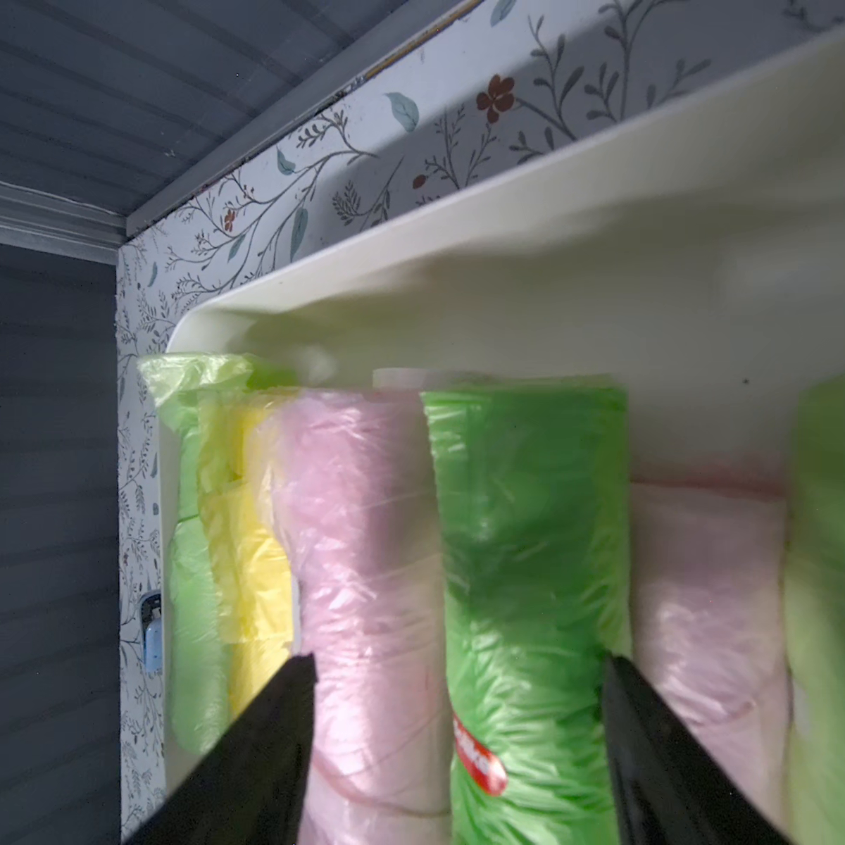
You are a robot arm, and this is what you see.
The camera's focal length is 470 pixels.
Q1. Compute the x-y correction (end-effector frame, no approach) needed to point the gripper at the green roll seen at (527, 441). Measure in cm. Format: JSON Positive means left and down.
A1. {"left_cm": -1.2, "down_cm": -4.4}

